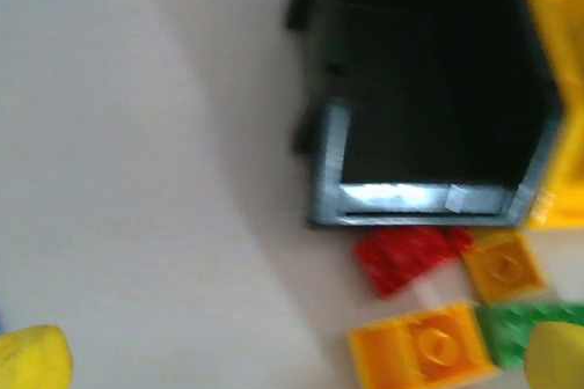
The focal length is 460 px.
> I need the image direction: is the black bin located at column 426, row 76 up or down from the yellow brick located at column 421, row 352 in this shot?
Up
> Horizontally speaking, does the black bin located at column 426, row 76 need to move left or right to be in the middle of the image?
Left
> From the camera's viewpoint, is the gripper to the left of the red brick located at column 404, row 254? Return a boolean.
True
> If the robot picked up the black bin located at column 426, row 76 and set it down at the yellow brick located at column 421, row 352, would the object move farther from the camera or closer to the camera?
Closer
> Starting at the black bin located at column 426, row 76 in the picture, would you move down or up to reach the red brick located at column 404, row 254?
Down
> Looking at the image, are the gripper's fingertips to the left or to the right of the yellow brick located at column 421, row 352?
Left
